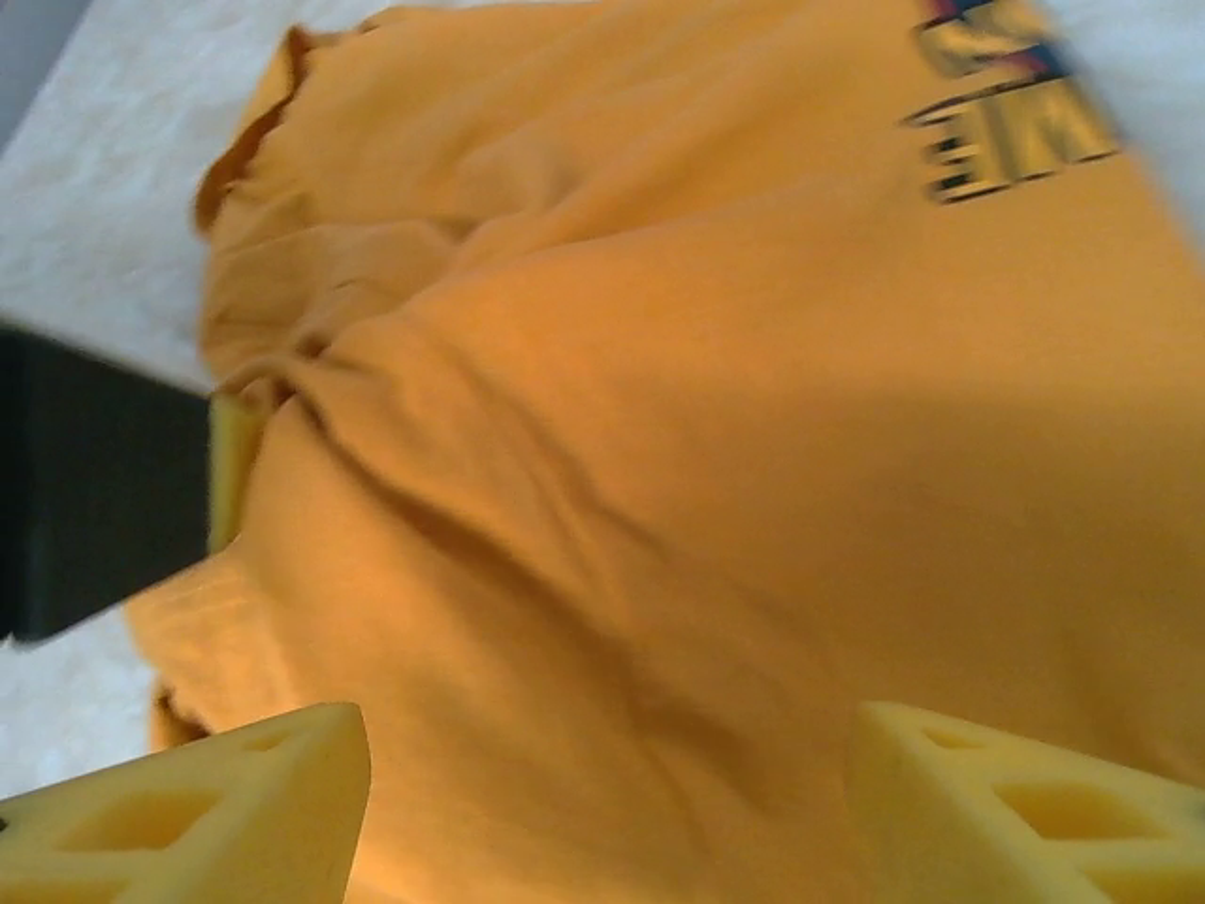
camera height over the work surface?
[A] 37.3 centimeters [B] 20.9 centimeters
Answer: B
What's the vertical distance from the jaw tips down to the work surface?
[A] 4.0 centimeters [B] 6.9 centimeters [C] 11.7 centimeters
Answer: C
